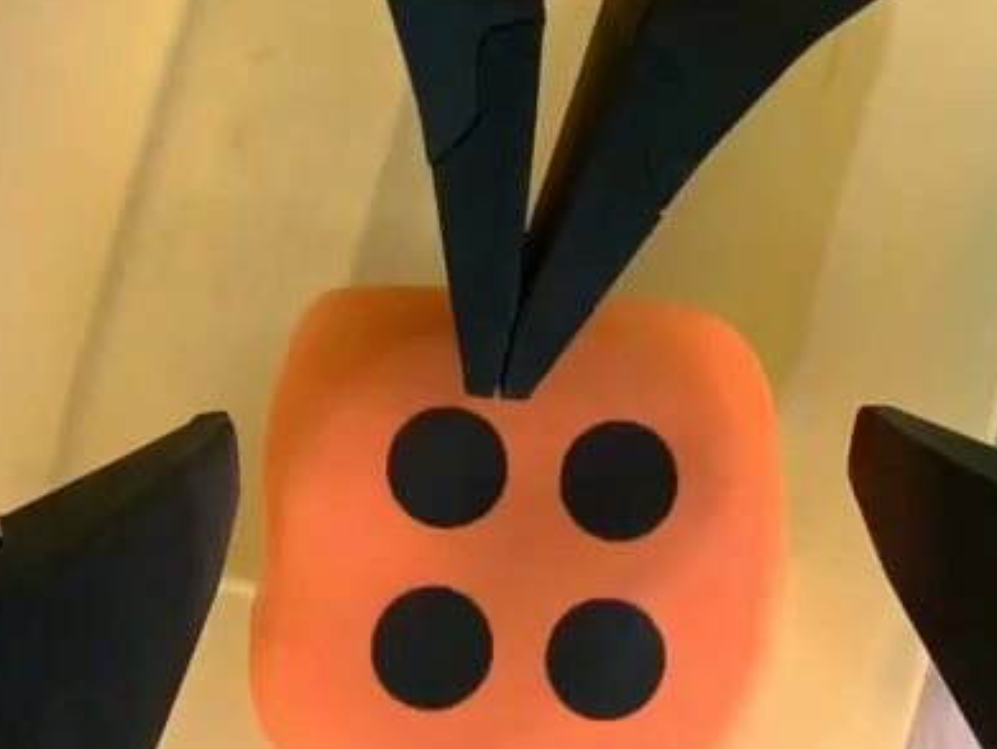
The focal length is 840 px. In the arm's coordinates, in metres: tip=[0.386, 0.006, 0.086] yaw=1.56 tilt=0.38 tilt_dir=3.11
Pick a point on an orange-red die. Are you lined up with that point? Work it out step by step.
Orange-red die: pixel (520, 530)
Spot straight below the gripper: (553, 449)
Offset right in the picture ≈ -0.005 m
Offset up in the picture ≈ -0.012 m
Picture right, in the arm's axes = (cos(yaw), sin(yaw)) = (cos(1.56), sin(1.56)) = (0.011, 1.000)
Picture up, in the arm's axes = (-sin(yaw), cos(yaw)) = (-1.000, 0.011)
Move = offset right × picture right + offset up × picture up = -0.005 × (0.011, 1.000) + (-0.012) × (-1.000, 0.011) = (0.012, -0.005) m
Target = tip + move = (0.386, 0.006) + (0.012, -0.005) = (0.398, 0.001) m
Length of the move = √(0.012² + (-0.005)²) = 0.013 m
Lined up (within 0.02 m)? 0.013 < 0.02, so yes
